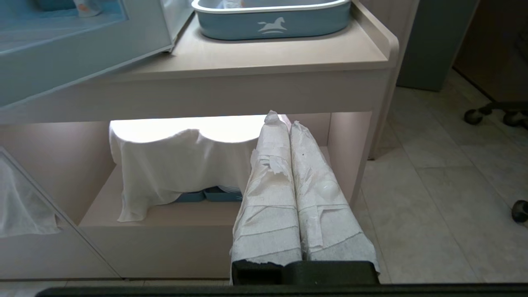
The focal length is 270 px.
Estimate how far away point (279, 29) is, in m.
0.537
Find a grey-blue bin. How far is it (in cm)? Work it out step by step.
Pixel: (270, 19)
Edges: (199, 20), (349, 20)
Span in pixels = 349 - 199 = 150 px
Real span ~ 31.4 cm
Distance from the camera = focal length * real span / span in pixels = 270 * 31.4 / 150 = 56.5 cm
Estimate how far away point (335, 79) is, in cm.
47.3
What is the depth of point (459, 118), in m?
1.699
